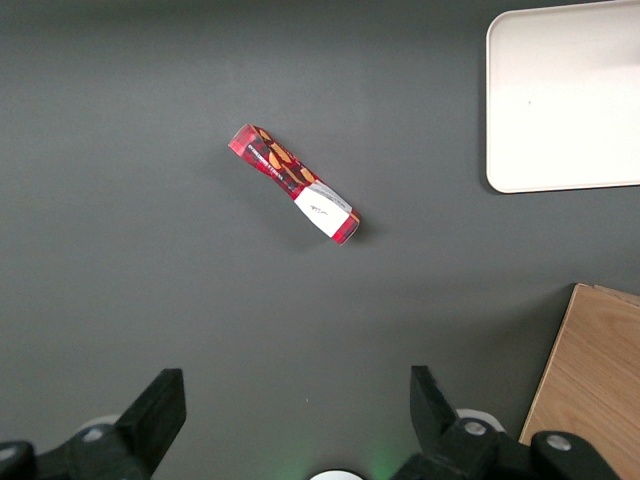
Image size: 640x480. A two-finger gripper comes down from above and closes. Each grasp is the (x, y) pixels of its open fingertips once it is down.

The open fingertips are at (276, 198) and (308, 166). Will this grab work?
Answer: Yes

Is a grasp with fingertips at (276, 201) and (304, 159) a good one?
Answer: Yes

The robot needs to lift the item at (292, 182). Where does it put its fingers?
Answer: [[276, 199], [309, 165]]

